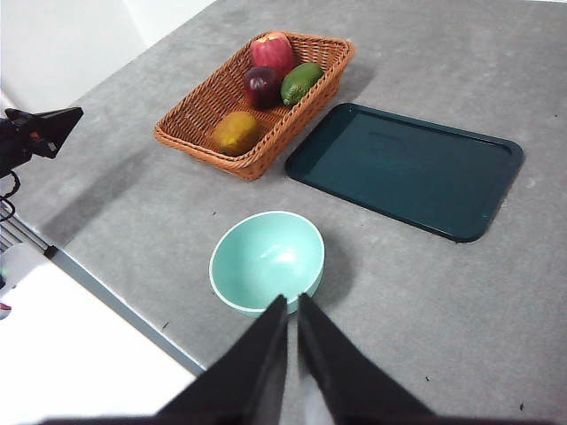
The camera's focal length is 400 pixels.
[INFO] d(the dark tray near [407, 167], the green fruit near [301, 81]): 20.4cm
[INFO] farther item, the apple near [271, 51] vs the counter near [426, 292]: the apple
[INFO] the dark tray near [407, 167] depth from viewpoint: 50.5cm
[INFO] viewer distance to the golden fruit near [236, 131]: 54.7cm
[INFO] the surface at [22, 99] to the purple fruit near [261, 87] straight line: 112.0cm
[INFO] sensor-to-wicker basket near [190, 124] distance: 61.5cm
